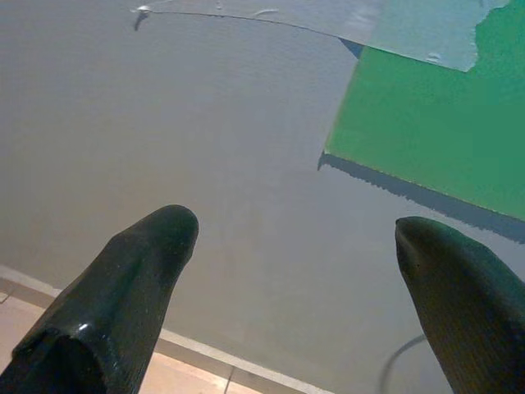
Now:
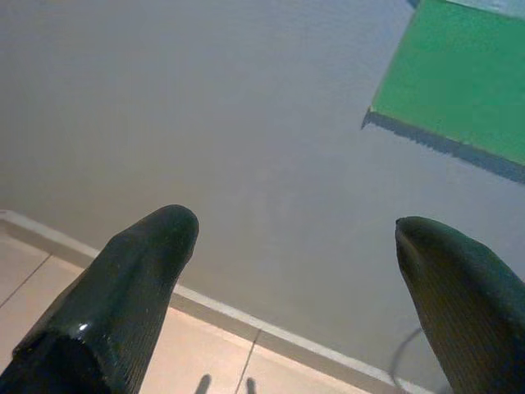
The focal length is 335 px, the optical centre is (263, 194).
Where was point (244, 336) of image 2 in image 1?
[218, 373]
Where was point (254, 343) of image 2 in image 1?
[229, 380]
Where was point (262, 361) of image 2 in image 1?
out of view
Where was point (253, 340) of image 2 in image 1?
[227, 377]
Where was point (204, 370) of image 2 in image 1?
out of view
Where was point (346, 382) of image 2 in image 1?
out of view
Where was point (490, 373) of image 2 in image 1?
on the gripper
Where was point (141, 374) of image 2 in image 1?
on the gripper
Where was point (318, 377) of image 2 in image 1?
out of view
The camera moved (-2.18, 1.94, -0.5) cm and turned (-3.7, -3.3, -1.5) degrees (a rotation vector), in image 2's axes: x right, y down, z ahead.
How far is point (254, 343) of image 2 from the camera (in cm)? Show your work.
Match in image 1: (229, 380)
Lens distortion: small
With the camera's turn undone = (229, 380) rotated by (3.7, 3.3, 1.5) degrees = (245, 351)
Parallax in x = 245 - 254 = -9 px, too small to triangulate
Depth ≈ 81.6 cm
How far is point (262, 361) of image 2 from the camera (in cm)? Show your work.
Match in image 1: out of view, so can't triangulate
Depth ≈ 80.5 cm
